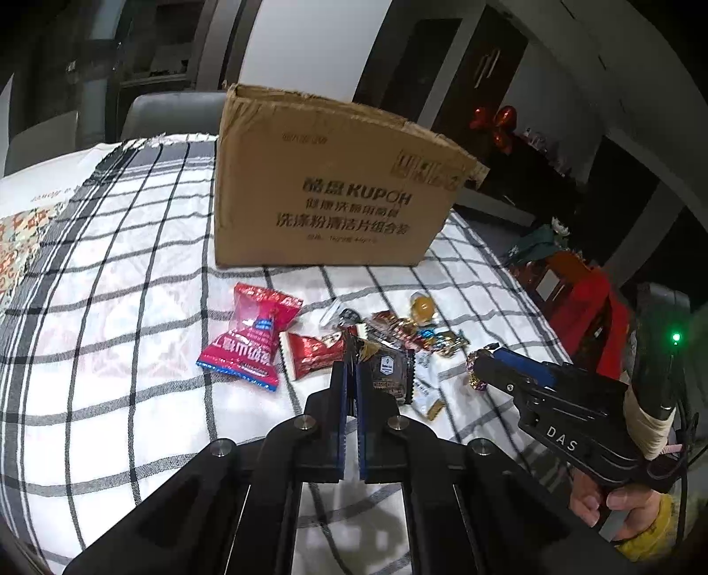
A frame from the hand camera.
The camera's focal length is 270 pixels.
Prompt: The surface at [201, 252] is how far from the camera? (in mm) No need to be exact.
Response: 237 millimetres.

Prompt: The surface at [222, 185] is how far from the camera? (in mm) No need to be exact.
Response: 173 millimetres.

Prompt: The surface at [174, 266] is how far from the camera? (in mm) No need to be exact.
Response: 217 millimetres.

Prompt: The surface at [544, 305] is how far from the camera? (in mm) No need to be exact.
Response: 571 millimetres.

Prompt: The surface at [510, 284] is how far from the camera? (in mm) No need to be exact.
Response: 393 millimetres.

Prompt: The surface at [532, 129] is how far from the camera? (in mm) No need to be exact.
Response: 2183 millimetres.

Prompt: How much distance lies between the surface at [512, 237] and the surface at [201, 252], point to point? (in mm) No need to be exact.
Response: 3433 millimetres.

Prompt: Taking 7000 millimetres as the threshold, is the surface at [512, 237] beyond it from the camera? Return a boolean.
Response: False

